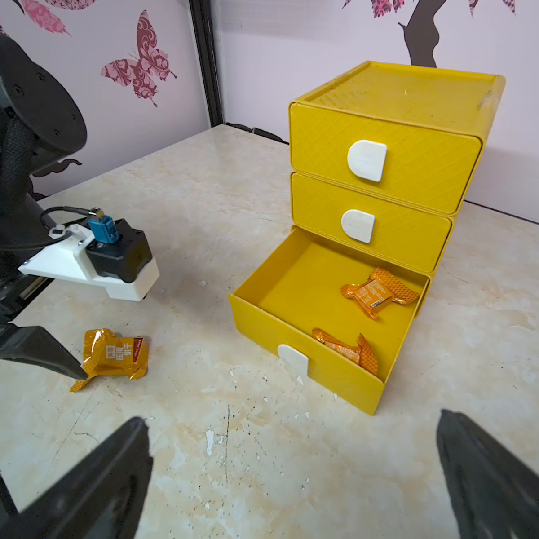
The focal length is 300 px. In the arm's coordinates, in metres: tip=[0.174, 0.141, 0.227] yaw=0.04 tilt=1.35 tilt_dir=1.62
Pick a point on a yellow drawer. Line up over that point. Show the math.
Yellow drawer: pixel (388, 154)
Going straight down, the gripper lands: below the image
Offset right in the image ≈ 0.085 m
Offset up in the image ≈ 0.247 m
Image right, in the arm's axes = (cos(yaw), sin(yaw)) = (cos(0.04), sin(0.04)) = (0.999, 0.040)
Image up, in the arm's axes = (-sin(yaw), cos(yaw)) = (-0.040, 0.999)
Move = offset right × image right + offset up × image up = 0.085 × (0.999, 0.040) + 0.247 × (-0.040, 0.999) = (0.075, 0.250) m
Goal = tip + move = (0.174, 0.141) + (0.075, 0.250) = (0.249, 0.391) m
Length of the move = √(0.075² + 0.250²) = 0.261 m
Already lined up (within 0.02 m)? 0.261 ≥ 0.02, so no
